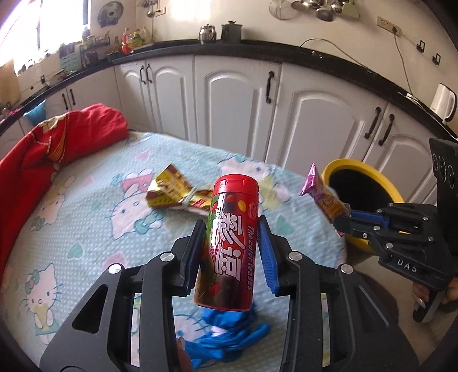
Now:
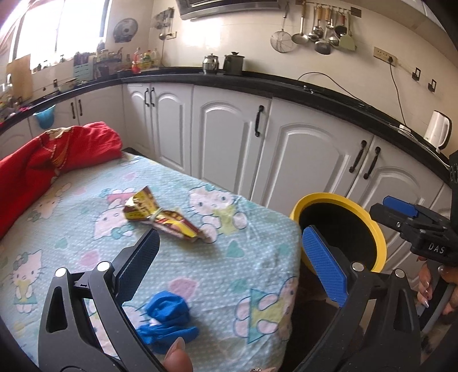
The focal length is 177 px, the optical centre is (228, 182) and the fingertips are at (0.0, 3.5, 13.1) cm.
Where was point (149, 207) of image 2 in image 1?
[178, 188]
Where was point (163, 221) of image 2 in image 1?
[200, 203]
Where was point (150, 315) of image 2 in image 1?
[211, 323]
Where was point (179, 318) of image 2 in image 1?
[247, 319]
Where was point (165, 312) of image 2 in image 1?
[231, 316]
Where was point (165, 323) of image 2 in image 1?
[233, 329]
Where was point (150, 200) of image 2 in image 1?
[178, 180]
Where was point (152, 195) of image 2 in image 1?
[180, 174]
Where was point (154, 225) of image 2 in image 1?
[188, 210]
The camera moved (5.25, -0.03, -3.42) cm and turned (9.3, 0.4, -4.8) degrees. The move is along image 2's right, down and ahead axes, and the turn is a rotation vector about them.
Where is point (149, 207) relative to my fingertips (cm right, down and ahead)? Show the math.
Match in image 1: (178, 188)
Lens distortion: too large to triangulate
Estimated depth ≈ 24.1 cm
Right of the camera ≈ -11.6 cm
Down from the camera ≈ 3.6 cm
Offset = (right, down, depth) - fingertips = (-11.6, 3.6, 24.1) - (0.0, 3.5, 13.1) = (-11.6, 0.1, 11.0) cm
Between the fingers? no
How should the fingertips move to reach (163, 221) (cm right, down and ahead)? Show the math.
Match in image 1: (200, 203)
Lens distortion: too large to triangulate
Estimated depth ≈ 22.4 cm
Right of the camera ≈ -8.9 cm
Down from the camera ≈ 5.3 cm
Offset = (right, down, depth) - fingertips = (-8.9, 5.3, 22.4) - (0.0, 3.5, 13.1) = (-8.9, 1.8, 9.3) cm
Between the fingers? no
